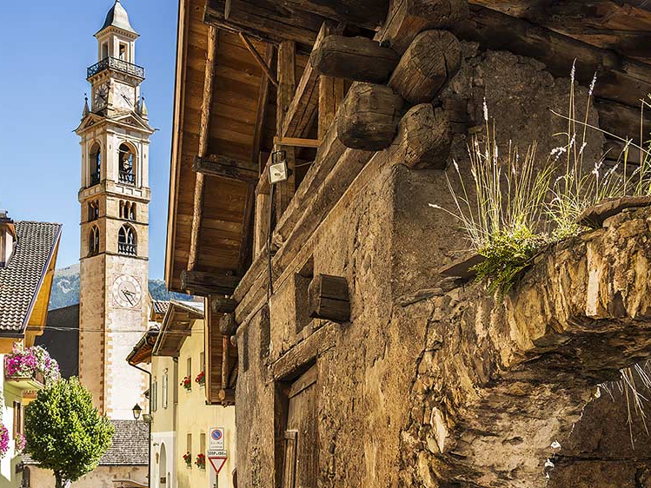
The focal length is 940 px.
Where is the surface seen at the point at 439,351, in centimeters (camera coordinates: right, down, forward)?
(52, 49, 432)

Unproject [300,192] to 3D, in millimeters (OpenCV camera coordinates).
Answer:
(-200, -407, 7409)

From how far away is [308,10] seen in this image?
17.8ft

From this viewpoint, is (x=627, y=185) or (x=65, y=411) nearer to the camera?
(x=627, y=185)

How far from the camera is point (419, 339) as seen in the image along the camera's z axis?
456cm

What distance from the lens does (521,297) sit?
352 centimetres

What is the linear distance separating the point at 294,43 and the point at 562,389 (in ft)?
16.2

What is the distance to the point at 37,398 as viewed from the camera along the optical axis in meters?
30.0

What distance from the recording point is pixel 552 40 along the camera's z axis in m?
5.04

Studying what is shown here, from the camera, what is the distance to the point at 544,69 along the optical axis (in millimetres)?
5031

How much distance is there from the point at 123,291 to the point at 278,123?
151ft

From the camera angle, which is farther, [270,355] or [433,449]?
[270,355]

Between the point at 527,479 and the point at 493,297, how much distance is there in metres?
0.91

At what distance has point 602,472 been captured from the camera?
5057 mm

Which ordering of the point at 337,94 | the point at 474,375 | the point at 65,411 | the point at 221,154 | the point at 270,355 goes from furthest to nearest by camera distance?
the point at 65,411 → the point at 221,154 → the point at 270,355 → the point at 337,94 → the point at 474,375

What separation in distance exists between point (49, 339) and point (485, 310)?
58871mm

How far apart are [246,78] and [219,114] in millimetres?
572

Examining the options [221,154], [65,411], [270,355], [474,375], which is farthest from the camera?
[65,411]

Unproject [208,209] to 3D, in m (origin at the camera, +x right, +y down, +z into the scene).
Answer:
(-1.39, -0.41, 11.14)

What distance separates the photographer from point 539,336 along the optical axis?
3374 millimetres

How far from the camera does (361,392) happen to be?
542 centimetres

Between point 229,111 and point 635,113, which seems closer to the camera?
point 635,113

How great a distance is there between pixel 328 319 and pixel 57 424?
85.3ft
